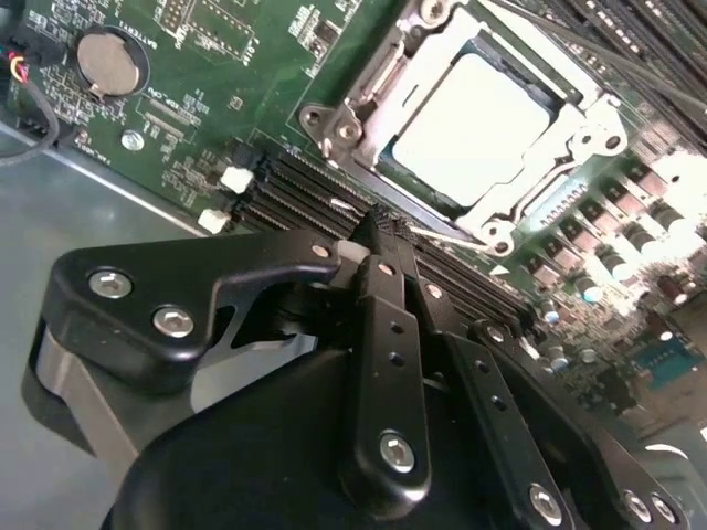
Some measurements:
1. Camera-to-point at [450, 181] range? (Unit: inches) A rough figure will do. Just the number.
6
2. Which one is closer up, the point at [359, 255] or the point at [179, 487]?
point at [179, 487]
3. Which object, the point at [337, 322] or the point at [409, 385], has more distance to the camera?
point at [337, 322]
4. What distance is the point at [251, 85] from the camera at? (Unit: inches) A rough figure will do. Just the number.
6
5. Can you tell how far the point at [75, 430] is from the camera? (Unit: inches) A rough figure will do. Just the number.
3
